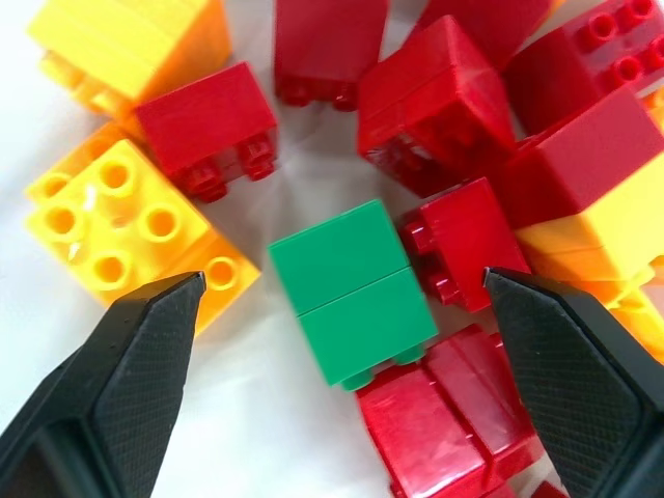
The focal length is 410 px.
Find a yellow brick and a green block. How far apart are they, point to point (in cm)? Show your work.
Yellow brick: pixel (122, 228), depth ~ 9.9 cm
Green block: pixel (354, 249), depth ~ 10.3 cm
Difference in the image plane ~ 5.7 cm
Depth difference = 10.3 - 9.9 = 0.4 cm
Total distance = sqrt(difference in the image plane**2 + depth difference**2) = sqrt(5.7**2 + 0.4**2) = 5.7 cm
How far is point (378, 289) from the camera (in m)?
0.102
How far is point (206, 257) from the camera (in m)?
0.109
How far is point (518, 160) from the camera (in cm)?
9.9
